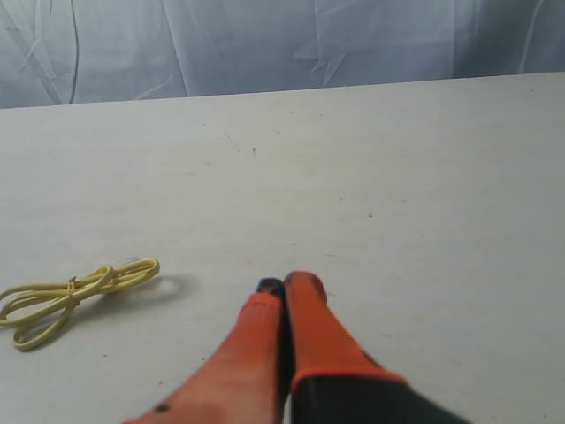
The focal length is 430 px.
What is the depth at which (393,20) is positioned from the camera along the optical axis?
0.686 metres

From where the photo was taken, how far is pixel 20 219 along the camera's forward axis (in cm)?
45.5

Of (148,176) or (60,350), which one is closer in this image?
(60,350)

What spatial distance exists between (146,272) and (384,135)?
32.3cm

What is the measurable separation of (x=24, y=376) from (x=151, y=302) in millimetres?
95

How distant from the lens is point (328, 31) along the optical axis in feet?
2.319

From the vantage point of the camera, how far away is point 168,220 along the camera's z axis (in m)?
0.430

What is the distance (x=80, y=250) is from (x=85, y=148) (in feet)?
0.701

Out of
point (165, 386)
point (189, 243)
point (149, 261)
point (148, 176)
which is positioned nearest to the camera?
point (165, 386)

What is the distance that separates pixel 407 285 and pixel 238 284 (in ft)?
0.434

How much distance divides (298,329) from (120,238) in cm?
36.2

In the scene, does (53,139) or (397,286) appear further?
(53,139)

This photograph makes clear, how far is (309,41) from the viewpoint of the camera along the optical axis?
28.33 inches

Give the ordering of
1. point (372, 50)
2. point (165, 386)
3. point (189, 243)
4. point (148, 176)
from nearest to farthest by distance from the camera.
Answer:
1. point (165, 386)
2. point (189, 243)
3. point (148, 176)
4. point (372, 50)

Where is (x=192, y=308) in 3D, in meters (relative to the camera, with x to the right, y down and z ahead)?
(-0.070, 0.074, 0.340)

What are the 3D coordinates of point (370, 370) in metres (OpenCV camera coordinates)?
(0.015, 0.026, 0.074)

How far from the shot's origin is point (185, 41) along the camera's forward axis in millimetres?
745

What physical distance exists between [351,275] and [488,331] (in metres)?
0.102

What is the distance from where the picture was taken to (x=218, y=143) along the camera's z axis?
1.796 feet

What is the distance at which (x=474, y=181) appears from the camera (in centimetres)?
43.4

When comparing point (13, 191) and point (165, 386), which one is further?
point (13, 191)

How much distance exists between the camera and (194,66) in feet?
2.533

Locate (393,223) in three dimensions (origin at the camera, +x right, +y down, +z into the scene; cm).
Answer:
(10.0, 1.0, 39.6)
